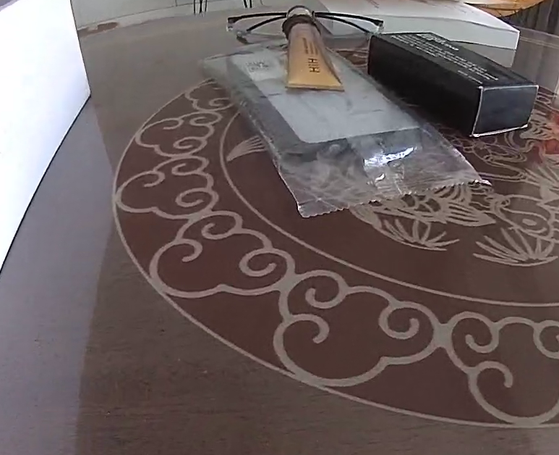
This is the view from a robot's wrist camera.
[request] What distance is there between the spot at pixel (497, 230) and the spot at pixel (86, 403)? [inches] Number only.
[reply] 6.9
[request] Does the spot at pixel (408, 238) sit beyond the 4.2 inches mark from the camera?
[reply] yes
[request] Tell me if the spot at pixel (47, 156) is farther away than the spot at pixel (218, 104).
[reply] no
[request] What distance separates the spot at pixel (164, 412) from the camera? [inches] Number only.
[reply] 4.8
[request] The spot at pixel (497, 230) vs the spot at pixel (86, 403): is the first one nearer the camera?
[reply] no
